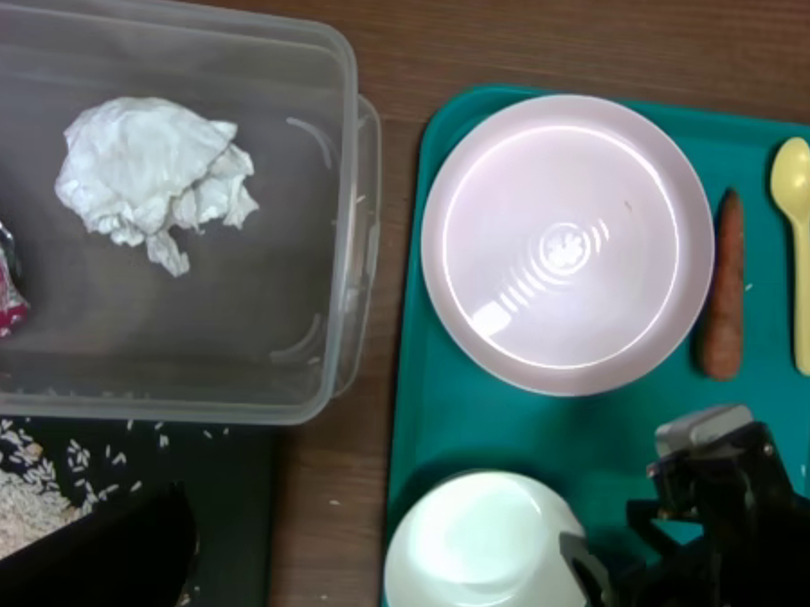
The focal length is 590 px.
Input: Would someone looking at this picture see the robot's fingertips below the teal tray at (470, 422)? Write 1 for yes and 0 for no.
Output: 1
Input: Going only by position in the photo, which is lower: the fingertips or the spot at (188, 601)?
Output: the spot at (188, 601)
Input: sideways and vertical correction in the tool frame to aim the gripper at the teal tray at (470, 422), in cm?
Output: left 0.3 cm, then down 16.2 cm
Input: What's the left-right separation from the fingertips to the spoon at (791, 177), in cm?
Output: right 21.1 cm
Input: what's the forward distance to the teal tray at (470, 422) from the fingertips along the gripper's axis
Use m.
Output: 0.235 m
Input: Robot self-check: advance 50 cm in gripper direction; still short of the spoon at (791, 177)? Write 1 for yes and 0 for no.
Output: 0
